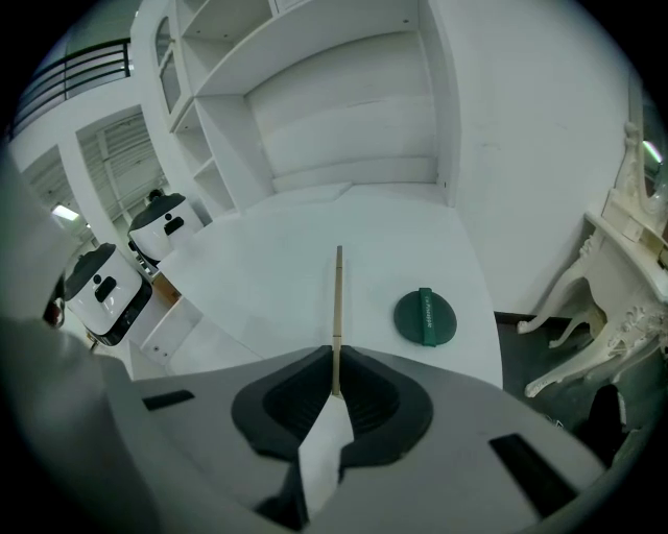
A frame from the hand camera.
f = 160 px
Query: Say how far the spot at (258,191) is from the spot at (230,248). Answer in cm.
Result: about 41.3 cm
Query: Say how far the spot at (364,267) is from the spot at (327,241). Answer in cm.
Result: about 9.4 cm
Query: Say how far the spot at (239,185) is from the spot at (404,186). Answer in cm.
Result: about 61.1 cm
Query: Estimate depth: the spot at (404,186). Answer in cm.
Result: about 43.5 cm
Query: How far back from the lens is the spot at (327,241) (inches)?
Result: about 10.3 in
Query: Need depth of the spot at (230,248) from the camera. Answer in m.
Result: about 0.336 m
